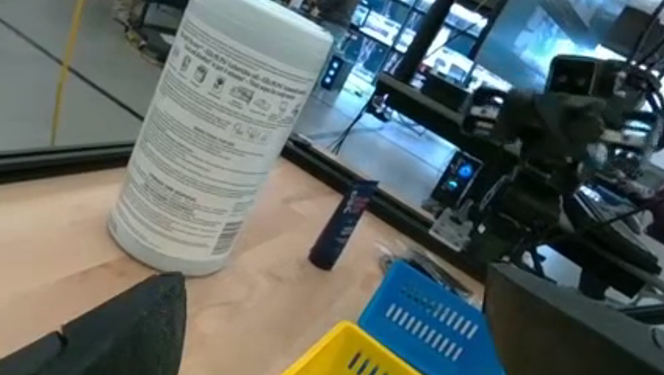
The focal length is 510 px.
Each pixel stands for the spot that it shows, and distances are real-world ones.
What's the straight distance from the point at <478, 116> over to the point at <226, 248>? Round it. Tell me briefly.
=> Somewhere around 33 cm.
Now determine: the point at <577, 90> or the point at <96, 99>, which is farther from the camera? Tell me briefly.
=> Looks like the point at <96, 99>.
Give me the range from the camera to the point at <525, 245>. Round it. Answer in a sentence.
=> The depth is 70 cm.
